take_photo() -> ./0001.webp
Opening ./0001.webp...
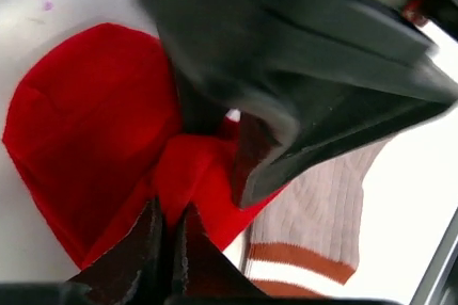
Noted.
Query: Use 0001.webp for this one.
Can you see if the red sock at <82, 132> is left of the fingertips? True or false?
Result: True
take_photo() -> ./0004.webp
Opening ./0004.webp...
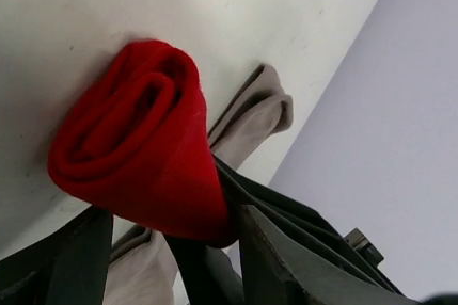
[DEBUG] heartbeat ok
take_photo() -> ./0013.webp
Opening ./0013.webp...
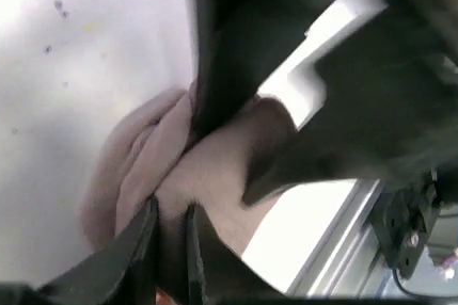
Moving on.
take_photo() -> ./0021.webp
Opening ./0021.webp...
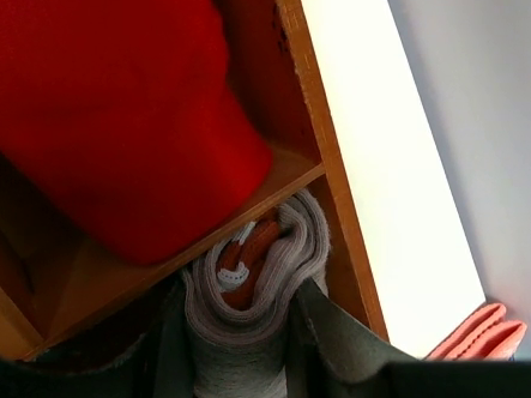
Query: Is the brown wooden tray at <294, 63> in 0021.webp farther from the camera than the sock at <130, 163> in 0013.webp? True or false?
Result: False
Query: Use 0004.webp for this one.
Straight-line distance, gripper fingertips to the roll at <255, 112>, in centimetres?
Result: About 12.9 cm
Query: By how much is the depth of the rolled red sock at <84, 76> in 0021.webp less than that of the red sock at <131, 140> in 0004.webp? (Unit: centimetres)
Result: 2.2 cm
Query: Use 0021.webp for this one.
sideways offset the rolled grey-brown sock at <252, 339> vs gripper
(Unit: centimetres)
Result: Right 0.4 cm
